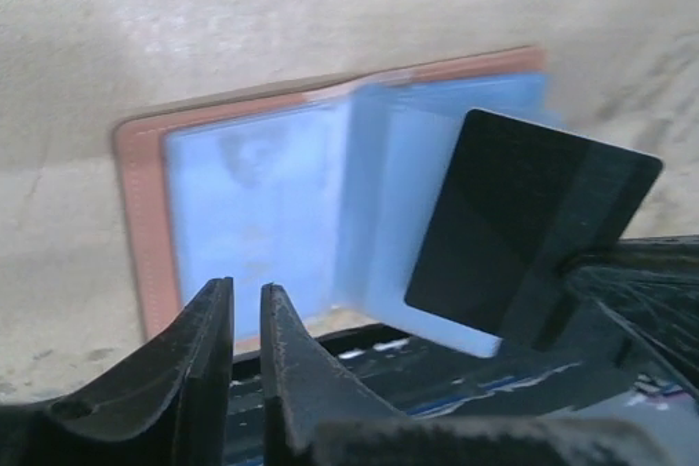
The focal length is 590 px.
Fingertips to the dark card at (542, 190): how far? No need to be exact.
10cm.

